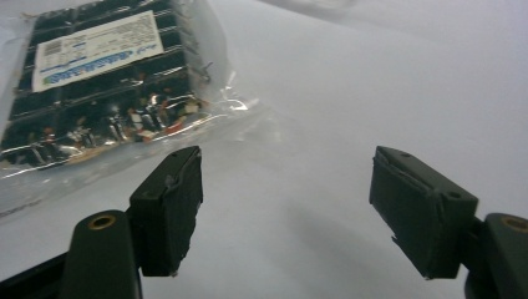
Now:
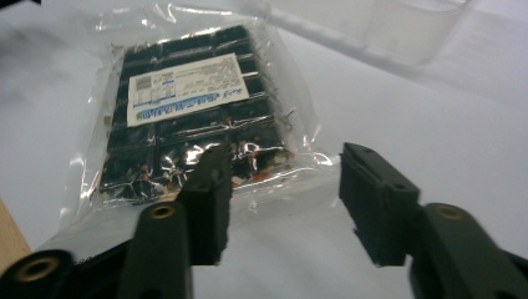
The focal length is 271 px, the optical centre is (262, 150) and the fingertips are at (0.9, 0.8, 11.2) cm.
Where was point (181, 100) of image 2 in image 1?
[92, 61]
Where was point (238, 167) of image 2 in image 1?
[147, 120]
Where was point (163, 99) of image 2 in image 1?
[73, 61]
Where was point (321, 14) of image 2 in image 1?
out of view
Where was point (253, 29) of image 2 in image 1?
out of view
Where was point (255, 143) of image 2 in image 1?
[165, 94]
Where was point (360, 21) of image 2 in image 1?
out of view
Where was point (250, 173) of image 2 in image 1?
[162, 125]
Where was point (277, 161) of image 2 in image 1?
[188, 110]
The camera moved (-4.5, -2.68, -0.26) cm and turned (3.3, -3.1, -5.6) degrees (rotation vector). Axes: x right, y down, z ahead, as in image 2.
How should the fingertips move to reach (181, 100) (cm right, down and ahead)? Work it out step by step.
In image 1: (92, 61)
Lens distortion: small
Corrected for the turn = (92, 61) rotated by (-3.3, 3.1, 5.6) degrees = (123, 66)
Shift in x = 123 - 181 = -58 px
Pixels from centre = 123 - 262 = -139 px
Depth = (focal length * move right - pixels from centre * move ahead) / shift = (271 * (-4.5) - (-139) * (-0.26)) / (-58) = (-1219.5 - 36.14) / (-58) = -1255.64 / (-58) = 21.6 cm
Right of the camera = (x - centre x) * depth / focal length = (181 - 262) * 21.6 / 271 = -6.5 cm
Down from the camera = (y - centre y) * depth / focal length = (100 - 150) * 21.6 / 271 = -4.0 cm
Offset = (right, down, depth) - fingertips = (-6.5, -4.0, 21.6) - (0.9, 0.8, 11.2) = (-7.4, -4.8, 10.4) cm
Between the fingers? no
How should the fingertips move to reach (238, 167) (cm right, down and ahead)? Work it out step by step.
In image 1: (147, 120)
Lens distortion: small
Corrected for the turn = (147, 120) rotated by (-3.3, 3.1, 5.6) degrees = (167, 126)
Shift in x = 167 - 238 = -71 px
Pixels from centre = 167 - 262 = -95 px
Depth = (focal length * move right - pixels from centre * move ahead) / shift = (271 * (-4.5) - (-95) * (-0.26)) / (-71) = (-1219.5 - 24.7) / (-71) = -1244.2 / (-71) = 17.5 cm
Right of the camera = (x - centre x) * depth / focal length = (238 - 262) * 17.5 / 271 = -1.5 cm
Down from the camera = (y - centre y) * depth / focal length = (167 - 150) * 17.5 / 271 = 1.1 cm
Offset = (right, down, depth) - fingertips = (-1.5, 1.1, 17.5) - (0.9, 0.8, 11.2) = (-2.4, 0.3, 6.3) cm
Between the fingers? no
